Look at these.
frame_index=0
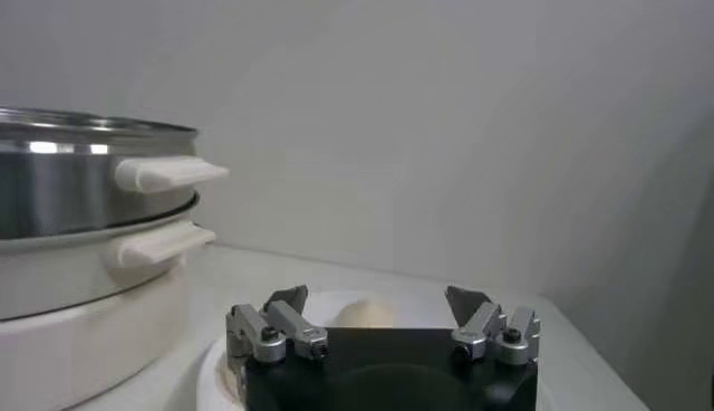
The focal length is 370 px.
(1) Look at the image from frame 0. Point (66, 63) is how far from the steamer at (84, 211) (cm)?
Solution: 61.6 centimetres or so.
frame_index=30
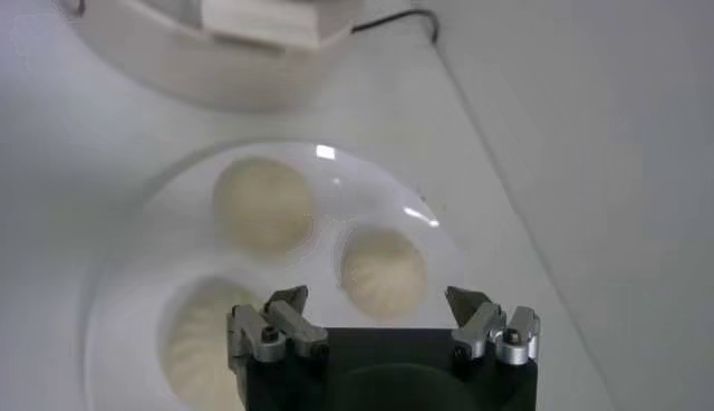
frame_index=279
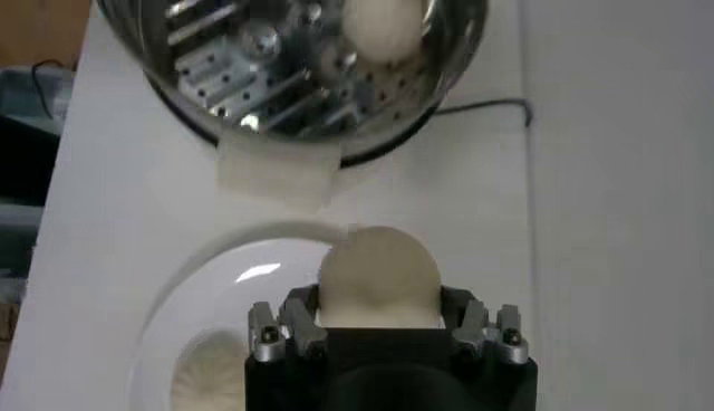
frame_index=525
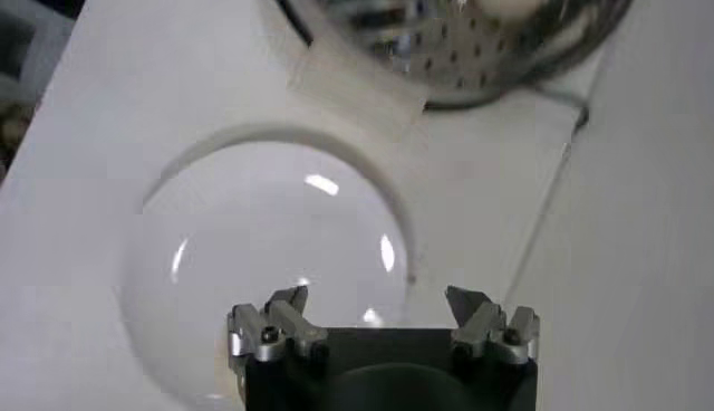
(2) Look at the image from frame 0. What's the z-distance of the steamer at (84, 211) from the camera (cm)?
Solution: Close to 23.7 centimetres.
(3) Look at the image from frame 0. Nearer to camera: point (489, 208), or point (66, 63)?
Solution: I'd say point (489, 208).
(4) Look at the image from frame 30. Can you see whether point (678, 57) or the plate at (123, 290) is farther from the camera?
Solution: Point (678, 57) is the more distant one.
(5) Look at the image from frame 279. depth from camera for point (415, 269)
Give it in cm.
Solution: Point (415, 269) sits about 21.0 centimetres away.
